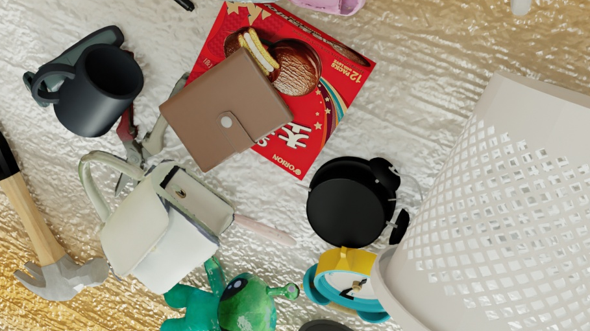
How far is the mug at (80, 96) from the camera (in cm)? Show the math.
Opposite edges: (127, 51), (62, 124)
Real span ≈ 10.3 cm
Span in pixels = sqrt((127 - 62)^2 + (124 - 51)^2) = 98 px
Focal length ≈ 600 px
Distance = focal length * real span / span in pixels = 600 * 10.3 / 98 = 63.1 cm
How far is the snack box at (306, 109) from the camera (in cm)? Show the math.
Opposite edges: (207, 36), (341, 120)
Real span ≈ 15.8 cm
Span in pixels = sqrt((341 - 207)^2 + (120 - 36)^2) = 158 px
Distance = focal length * real span / span in pixels = 600 * 15.8 / 158 = 60.0 cm
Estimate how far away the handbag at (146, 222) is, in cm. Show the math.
Opposite edges: (95, 209), (234, 209)
Real span ≈ 15.5 cm
Span in pixels = 234 - 95 = 139 px
Distance = focal length * real span / span in pixels = 600 * 15.5 / 139 = 66.9 cm
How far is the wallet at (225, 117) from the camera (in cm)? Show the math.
Opposite edges: (181, 142), (270, 82)
Real span ≈ 10.8 cm
Span in pixels = sqrt((270 - 181)^2 + (142 - 82)^2) = 107 px
Distance = focal length * real span / span in pixels = 600 * 10.8 / 107 = 60.6 cm
